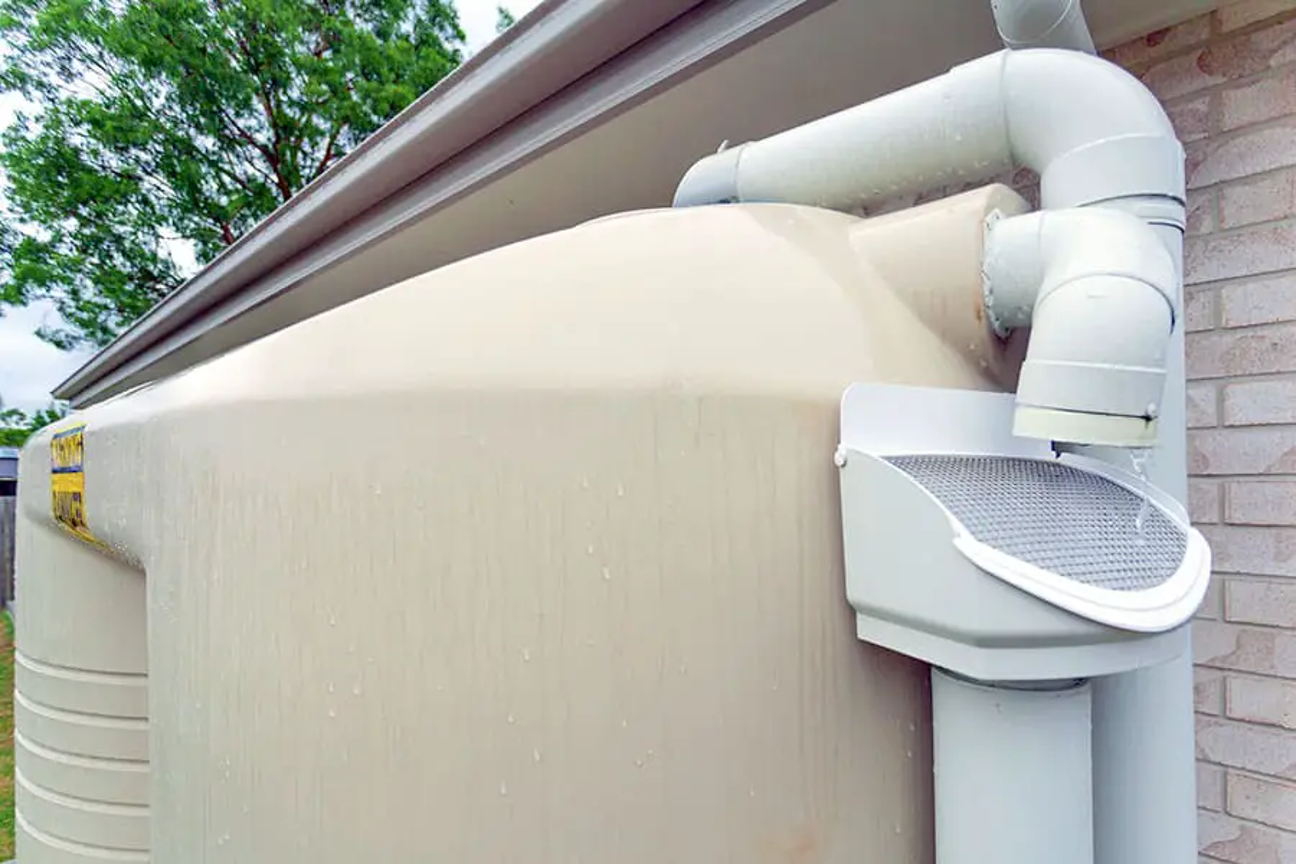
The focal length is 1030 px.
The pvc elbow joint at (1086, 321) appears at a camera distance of 62.4 cm.
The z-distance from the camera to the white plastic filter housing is 60.3 cm.
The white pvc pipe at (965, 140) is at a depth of 75.7 cm.
